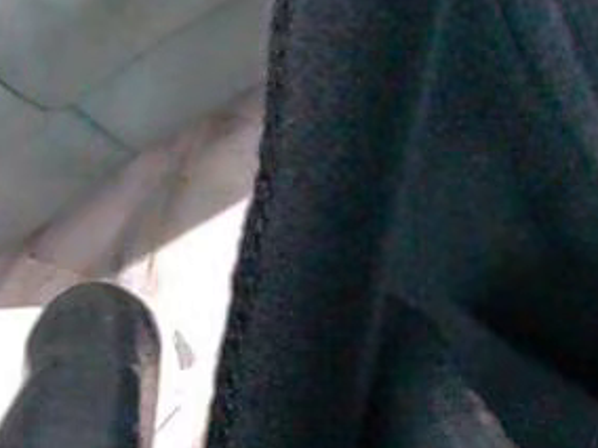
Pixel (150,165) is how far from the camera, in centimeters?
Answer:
It's roughly 110.9 centimeters from the lens.
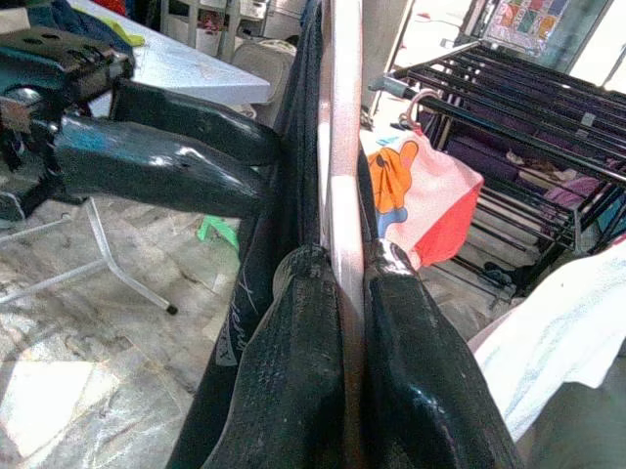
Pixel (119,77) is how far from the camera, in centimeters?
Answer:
It's roughly 17.4 centimeters from the lens.
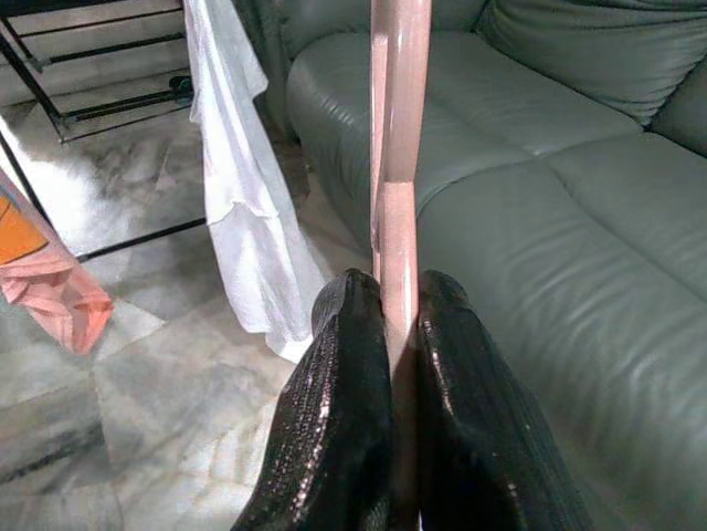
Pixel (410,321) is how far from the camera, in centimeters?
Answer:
It's roughly 7.6 centimeters from the lens.
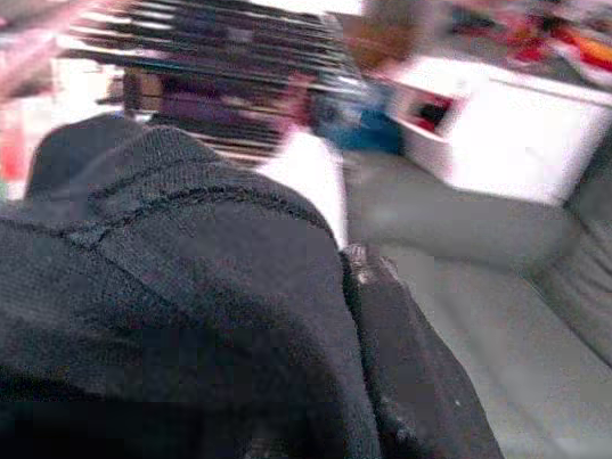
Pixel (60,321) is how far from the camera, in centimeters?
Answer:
It's roughly 6.2 centimeters from the lens.
